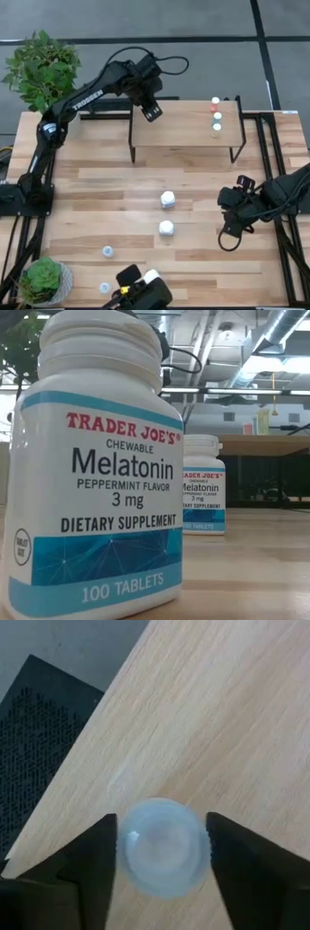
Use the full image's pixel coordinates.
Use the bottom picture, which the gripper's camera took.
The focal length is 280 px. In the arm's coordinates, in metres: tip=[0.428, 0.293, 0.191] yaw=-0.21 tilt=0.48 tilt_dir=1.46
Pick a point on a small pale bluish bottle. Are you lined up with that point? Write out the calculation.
Small pale bluish bottle: at (159, 848)
Spot straight below the gripper: (161, 826)
Offset right in the picture ≈ -0.001 m
Offset up in the picture ≈ -0.005 m
Picture right, in the arm's axes = (cos(yaw), sin(yaw)) = (cos(-0.21), sin(-0.21)) = (0.978, -0.208)
Picture up, in the arm's axes = (-sin(yaw), cos(yaw)) = (0.208, 0.978)
Move = offset right · picture right + offset up · picture up = -0.001 · (0.978, -0.208) + (-0.005) · (0.208, 0.978) = (-0.002, -0.005) m
Target = tip + move = (0.428, 0.293) + (-0.002, -0.005) = (0.426, 0.288) m
Length of the move = √((-0.002)² + (-0.005)²) = 0.005 m
Lined up (within 0.02 m)? 0.005 < 0.02, so yes
